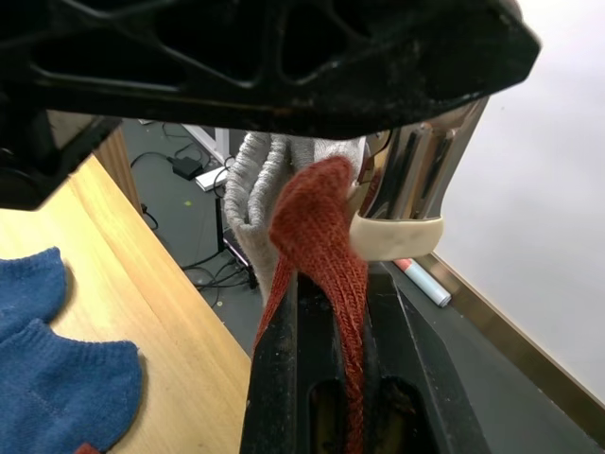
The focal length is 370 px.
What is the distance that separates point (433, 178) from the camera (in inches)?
2.57

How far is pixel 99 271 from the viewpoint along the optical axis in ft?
0.902

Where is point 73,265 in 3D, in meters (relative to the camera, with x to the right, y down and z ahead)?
(-0.171, 0.030, 0.275)

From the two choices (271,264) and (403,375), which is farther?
(271,264)

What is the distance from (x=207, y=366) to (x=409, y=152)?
0.724ft

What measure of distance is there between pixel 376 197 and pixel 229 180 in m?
0.054

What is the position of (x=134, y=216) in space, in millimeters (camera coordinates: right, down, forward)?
(-141, -8, 313)

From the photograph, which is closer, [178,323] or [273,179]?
[273,179]

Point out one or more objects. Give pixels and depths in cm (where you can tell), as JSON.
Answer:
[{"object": "grey sock", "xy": [260, 175], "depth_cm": 10.4}, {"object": "clip", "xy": [416, 202]}]

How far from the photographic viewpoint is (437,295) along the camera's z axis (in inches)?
43.72

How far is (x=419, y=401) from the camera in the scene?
5.5 cm

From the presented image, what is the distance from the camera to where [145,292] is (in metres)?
0.268

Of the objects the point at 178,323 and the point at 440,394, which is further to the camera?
the point at 178,323

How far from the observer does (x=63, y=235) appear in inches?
11.49

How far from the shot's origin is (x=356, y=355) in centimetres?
6.2

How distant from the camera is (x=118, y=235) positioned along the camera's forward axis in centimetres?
29.9

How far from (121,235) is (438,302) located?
1.015 m
